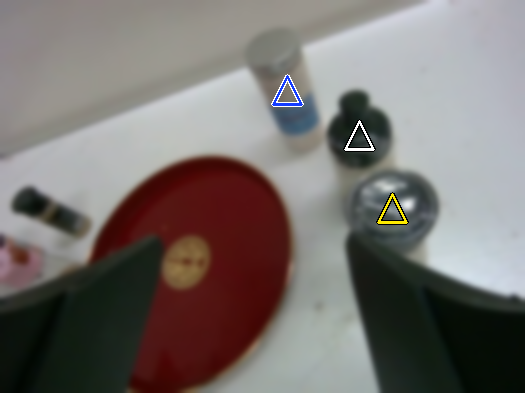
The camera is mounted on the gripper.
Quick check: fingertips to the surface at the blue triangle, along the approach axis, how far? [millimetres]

Approximately 231 millimeters.

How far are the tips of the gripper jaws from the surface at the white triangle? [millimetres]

I'd put it at 176 millimeters.

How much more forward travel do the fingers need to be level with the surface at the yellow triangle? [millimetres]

It's 57 millimeters.

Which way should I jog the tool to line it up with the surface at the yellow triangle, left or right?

My answer: right.

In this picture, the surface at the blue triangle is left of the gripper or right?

right

